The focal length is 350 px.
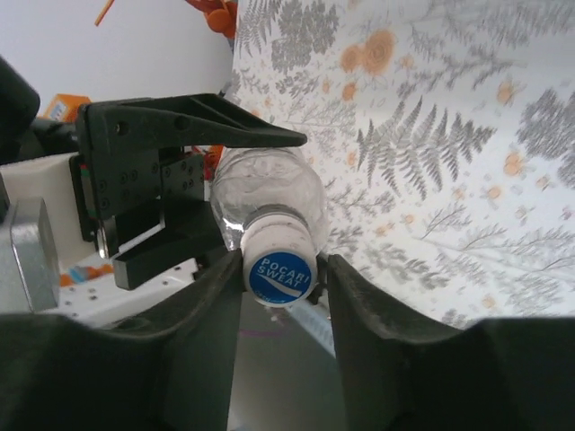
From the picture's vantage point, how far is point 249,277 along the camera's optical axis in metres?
0.137

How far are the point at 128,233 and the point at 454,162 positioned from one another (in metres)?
0.281

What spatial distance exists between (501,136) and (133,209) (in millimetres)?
288

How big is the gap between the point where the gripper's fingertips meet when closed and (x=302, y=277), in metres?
0.014

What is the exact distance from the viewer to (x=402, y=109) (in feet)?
1.205

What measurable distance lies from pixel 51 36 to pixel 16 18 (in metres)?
0.045

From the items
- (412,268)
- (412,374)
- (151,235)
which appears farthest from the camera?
(412,268)

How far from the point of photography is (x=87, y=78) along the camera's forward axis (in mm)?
603

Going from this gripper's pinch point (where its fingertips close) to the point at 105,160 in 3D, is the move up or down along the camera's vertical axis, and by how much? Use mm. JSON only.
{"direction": "up", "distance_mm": 47}

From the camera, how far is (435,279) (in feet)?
1.144

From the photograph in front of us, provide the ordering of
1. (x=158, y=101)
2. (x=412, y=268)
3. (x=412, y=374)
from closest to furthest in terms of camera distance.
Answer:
1. (x=412, y=374)
2. (x=158, y=101)
3. (x=412, y=268)

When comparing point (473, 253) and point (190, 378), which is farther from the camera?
point (473, 253)

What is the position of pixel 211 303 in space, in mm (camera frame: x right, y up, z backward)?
(-19, -22, -88)

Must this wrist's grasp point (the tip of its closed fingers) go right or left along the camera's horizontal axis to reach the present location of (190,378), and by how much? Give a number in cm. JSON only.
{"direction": "left", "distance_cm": 1.7}

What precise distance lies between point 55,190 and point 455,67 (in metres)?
0.327

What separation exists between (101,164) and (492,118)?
0.297 metres

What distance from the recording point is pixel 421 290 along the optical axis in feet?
1.188

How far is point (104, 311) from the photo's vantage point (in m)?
0.417

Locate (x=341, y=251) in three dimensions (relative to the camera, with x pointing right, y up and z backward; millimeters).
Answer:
(68, -49, -457)

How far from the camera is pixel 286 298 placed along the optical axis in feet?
0.464

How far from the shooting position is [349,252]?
0.444 metres

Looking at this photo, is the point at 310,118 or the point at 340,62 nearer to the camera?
the point at 340,62

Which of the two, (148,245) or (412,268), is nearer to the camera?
(148,245)

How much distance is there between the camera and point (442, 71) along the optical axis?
1.078ft

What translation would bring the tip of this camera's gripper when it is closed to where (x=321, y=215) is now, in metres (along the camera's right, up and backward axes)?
(0.018, 0.019, -0.029)

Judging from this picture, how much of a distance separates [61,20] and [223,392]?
2.229 feet

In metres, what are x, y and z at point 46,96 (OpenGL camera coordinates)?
(-0.401, 0.194, -0.578)
